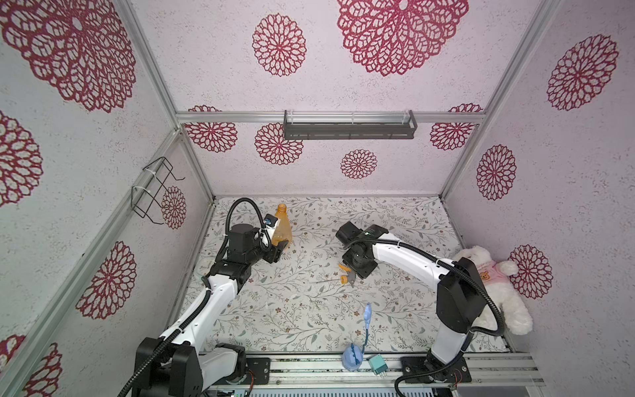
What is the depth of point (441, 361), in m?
0.640
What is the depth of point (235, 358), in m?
0.644
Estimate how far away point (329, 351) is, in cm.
79.3
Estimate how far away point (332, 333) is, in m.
0.832
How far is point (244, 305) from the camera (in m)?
0.890
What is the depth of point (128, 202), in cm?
70.4
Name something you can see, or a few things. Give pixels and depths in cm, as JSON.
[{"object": "teal power adapter", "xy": [379, 367], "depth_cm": 74.3}]
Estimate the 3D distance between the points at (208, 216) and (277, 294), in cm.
56.6
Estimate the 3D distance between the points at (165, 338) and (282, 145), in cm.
83.7
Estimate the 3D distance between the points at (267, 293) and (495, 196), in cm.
94.0
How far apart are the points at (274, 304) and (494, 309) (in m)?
0.681
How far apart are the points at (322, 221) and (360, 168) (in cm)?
31.3
